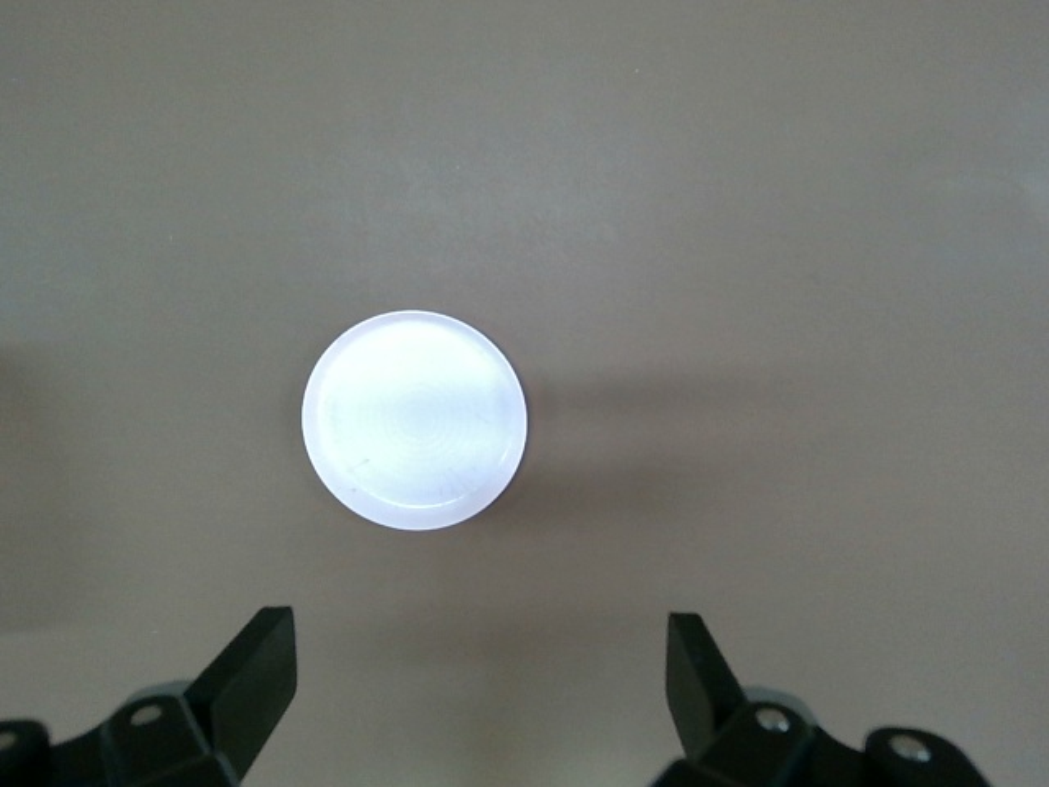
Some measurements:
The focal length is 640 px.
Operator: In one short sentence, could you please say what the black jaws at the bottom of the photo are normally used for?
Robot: They are normally used for grasping and holding objects.
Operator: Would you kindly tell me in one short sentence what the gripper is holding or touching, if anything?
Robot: The gripper isn't holding or touching anything.
Operator: So how far away from us is the round white plate at pixel (417,422) in this picture (inches)? A rough figure will do.
Robot: Approx. 21 inches.
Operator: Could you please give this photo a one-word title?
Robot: Circle
